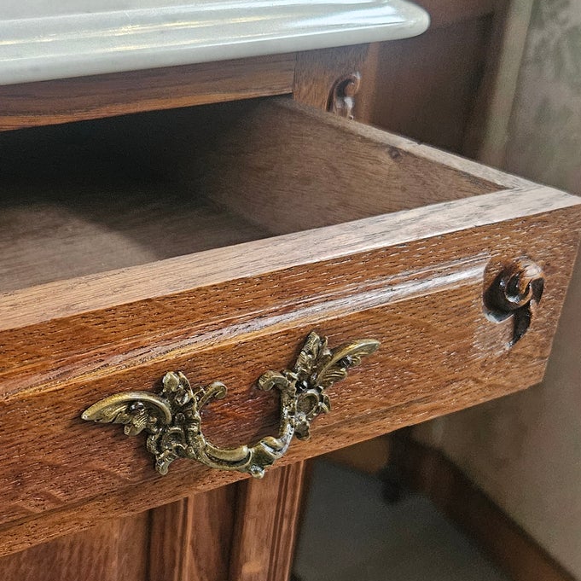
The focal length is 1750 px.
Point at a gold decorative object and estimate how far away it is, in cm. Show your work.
Pixel: (188, 401)
Opposite edges: (85, 421), (376, 350)
Size in the image = √((376 - 85)² + (421 - 350)²) = 300 px
True size ≈ 11.0 cm
Distance = focal length × true size / size in the image = 1750 × 11.0 / 300 = 64.2 cm
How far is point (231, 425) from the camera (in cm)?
64.8
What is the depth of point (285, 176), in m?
0.793
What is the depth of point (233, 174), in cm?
82.8
